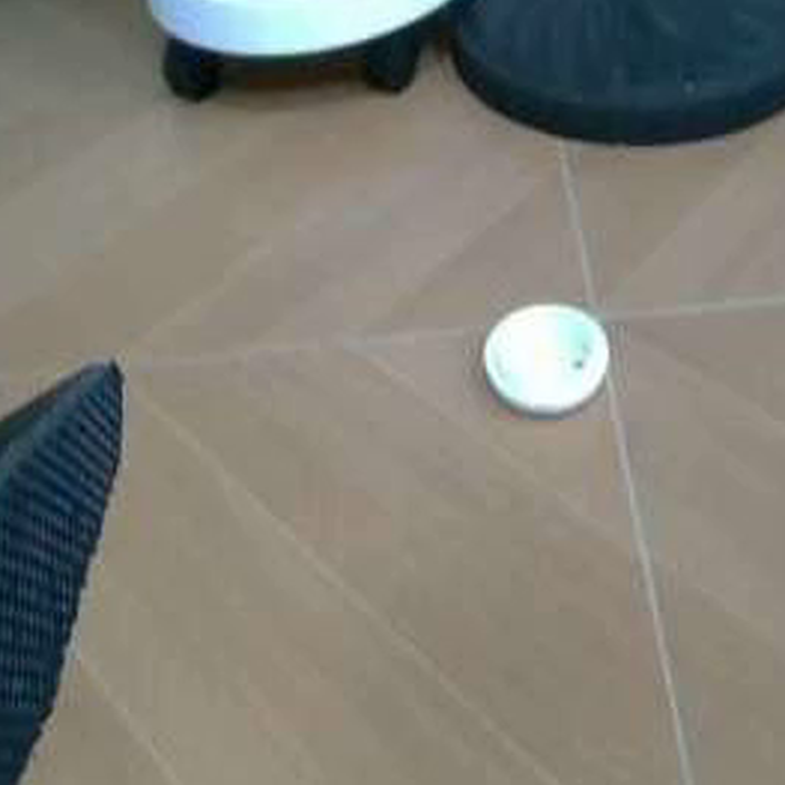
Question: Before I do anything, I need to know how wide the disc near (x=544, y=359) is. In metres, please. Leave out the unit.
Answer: 0.097

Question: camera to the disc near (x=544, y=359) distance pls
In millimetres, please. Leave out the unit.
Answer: 732

